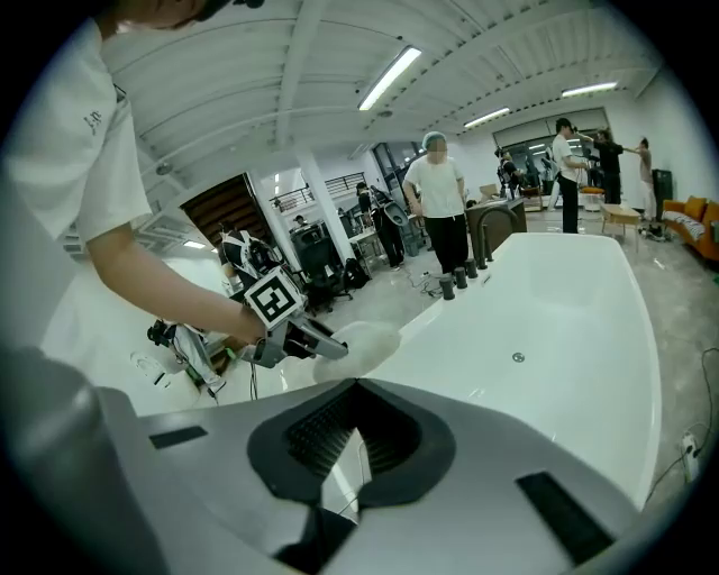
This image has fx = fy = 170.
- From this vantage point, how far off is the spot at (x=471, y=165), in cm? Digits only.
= 374
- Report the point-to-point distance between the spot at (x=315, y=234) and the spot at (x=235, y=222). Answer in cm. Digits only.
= 217
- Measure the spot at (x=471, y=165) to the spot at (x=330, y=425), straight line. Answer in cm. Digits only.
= 625
